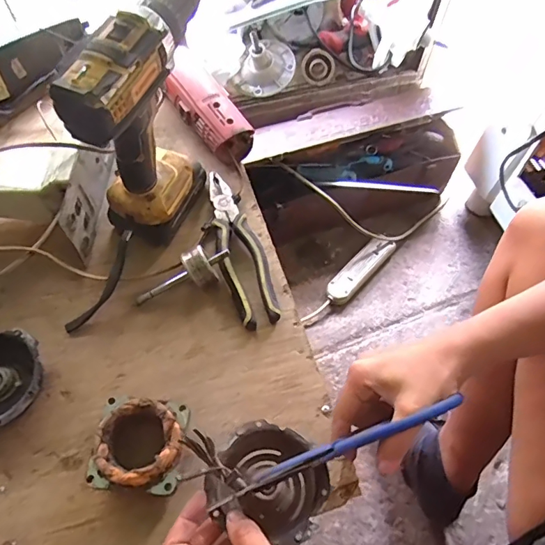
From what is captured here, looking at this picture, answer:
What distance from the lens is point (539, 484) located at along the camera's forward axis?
43.0cm

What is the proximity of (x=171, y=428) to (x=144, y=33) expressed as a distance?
0.322m

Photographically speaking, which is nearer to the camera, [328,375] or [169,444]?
[169,444]

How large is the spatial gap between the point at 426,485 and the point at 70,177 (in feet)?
1.942

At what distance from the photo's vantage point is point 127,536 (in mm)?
372

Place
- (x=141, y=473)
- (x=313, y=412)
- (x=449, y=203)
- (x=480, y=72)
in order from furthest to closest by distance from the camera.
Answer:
(x=449, y=203)
(x=480, y=72)
(x=313, y=412)
(x=141, y=473)

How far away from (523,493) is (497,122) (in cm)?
62.5

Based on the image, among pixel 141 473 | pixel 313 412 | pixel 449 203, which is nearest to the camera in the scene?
pixel 141 473

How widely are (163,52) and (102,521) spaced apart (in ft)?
1.291

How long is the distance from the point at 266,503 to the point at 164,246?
28.3cm

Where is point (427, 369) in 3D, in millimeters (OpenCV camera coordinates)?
(119, 74, 347)

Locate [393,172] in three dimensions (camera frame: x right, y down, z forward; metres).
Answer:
(0.230, -0.190, 0.861)

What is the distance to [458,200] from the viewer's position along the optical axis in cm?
95.8

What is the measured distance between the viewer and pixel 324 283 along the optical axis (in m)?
0.873

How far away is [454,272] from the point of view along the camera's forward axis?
890 millimetres

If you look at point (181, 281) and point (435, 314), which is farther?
point (435, 314)

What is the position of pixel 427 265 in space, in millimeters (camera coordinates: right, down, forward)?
(306, -13, 895)

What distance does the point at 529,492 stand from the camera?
17.25 inches

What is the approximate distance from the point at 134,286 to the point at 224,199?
0.460ft

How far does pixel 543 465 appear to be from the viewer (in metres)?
0.425

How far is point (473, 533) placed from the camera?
0.674 metres

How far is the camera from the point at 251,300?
485 mm
